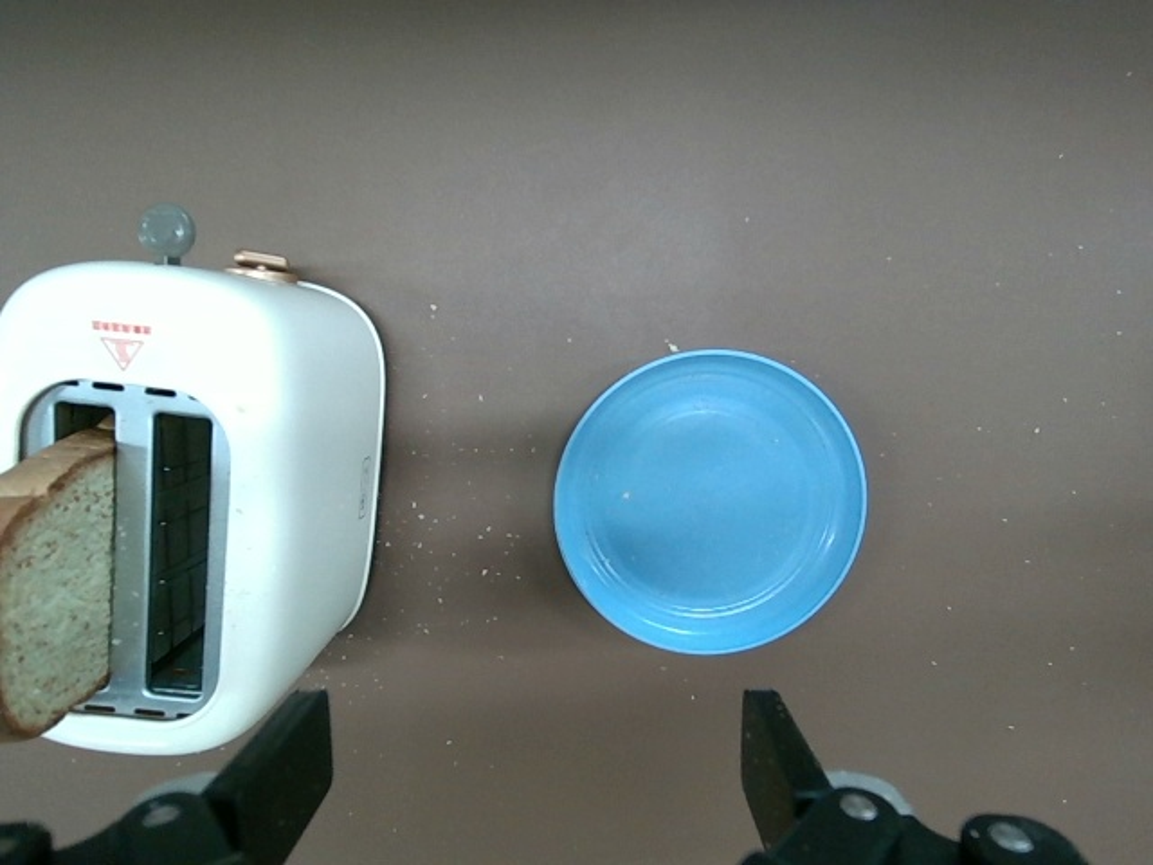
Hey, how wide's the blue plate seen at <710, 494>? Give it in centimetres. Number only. 19.8
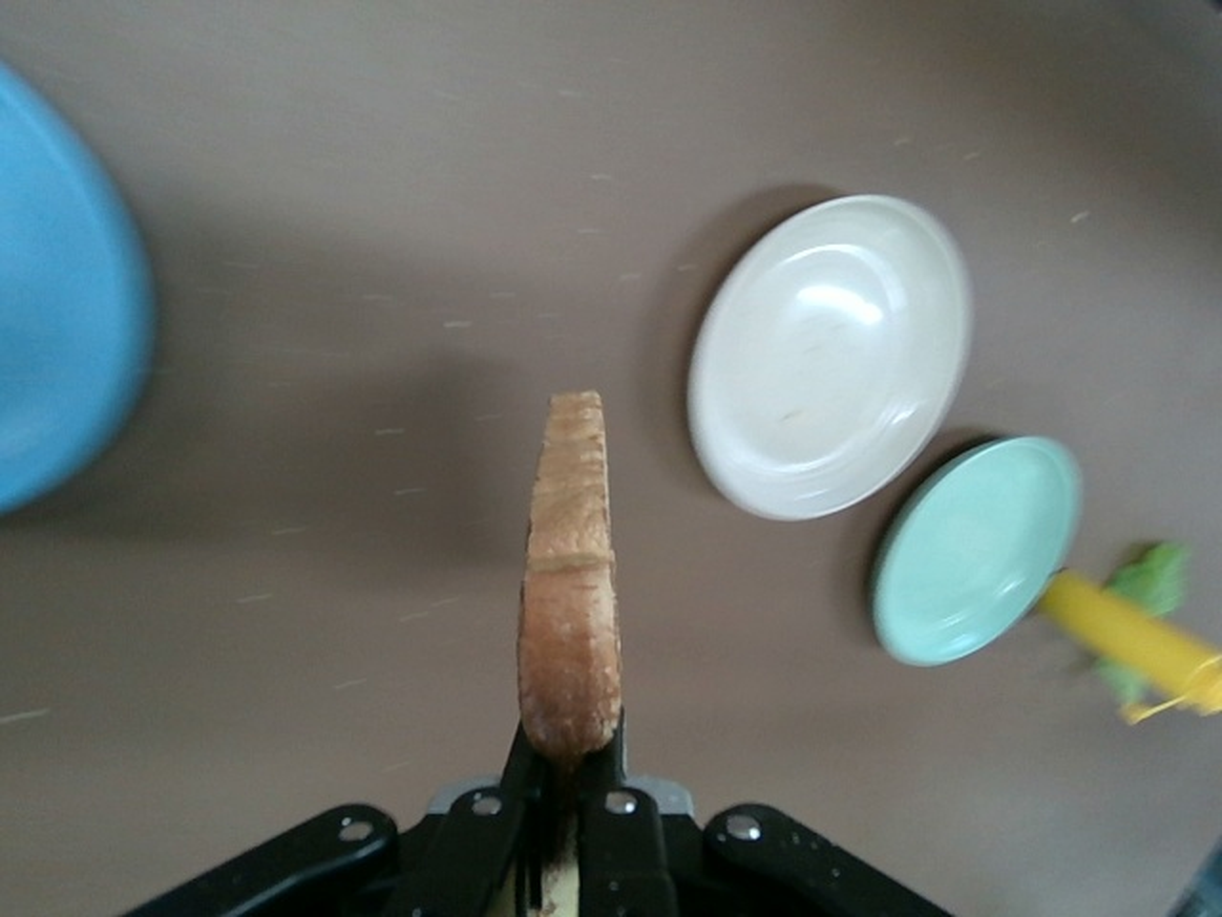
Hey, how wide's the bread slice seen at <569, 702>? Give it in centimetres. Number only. 1.7
